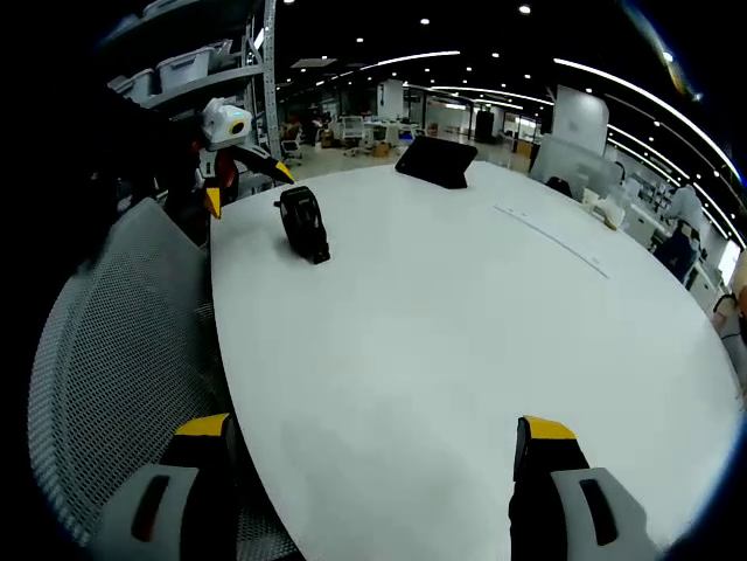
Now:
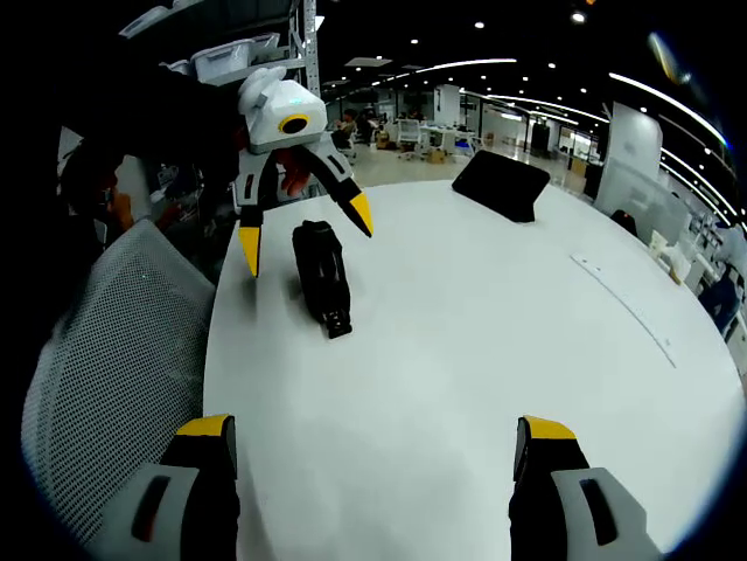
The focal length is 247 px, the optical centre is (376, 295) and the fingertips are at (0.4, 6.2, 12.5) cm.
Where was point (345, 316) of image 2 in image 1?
[325, 247]
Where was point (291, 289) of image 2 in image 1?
[278, 243]
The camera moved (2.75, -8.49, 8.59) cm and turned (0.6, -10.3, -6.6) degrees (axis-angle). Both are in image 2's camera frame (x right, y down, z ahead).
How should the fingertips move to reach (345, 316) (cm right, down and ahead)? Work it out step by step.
Same point in image 1: (325, 247)
Lens distortion: small
With the camera's turn undone = (325, 247) rotated by (-0.6, 10.3, 6.6) degrees = (376, 248)
Shift in y = 248 - 316 = -68 px
Pixels from centre = 248 - 295 = -47 px
Depth = (focal length * move down - pixels from centre * move ahead) / shift = (247 * (-8.49) - (-47) * 8.59) / (-68) = (-2097.03 - (-403.73)) / (-68) = -1693.3 / (-68) = 24.9 cm
Right of the camera = (x - centre x) * depth / focal length = (345 - 376) * 24.9 / 247 = -3.1 cm
Down from the camera = (y - centre y) * depth / focal length = (316 - 295) * 24.9 / 247 = 2.1 cm
From the fingertips = (right, down, depth) - fingertips = (-3.1, 2.1, 24.9) - (0.4, 6.2, 12.5) = (-3.5, -4.1, 12.4) cm
Between the fingers? no
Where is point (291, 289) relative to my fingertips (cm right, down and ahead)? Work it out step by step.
Same point in image 1: (278, 243)
Lens distortion: too large to triangulate
Depth by eye ≈ 29.3 cm
Right of the camera ≈ -10.6 cm
Down from the camera ≈ -0.8 cm
From the fingertips = (right, down, depth) - fingertips = (-10.6, -0.8, 29.3) - (0.4, 6.2, 12.5) = (-11.0, -7.0, 16.8) cm
Between the fingers? no
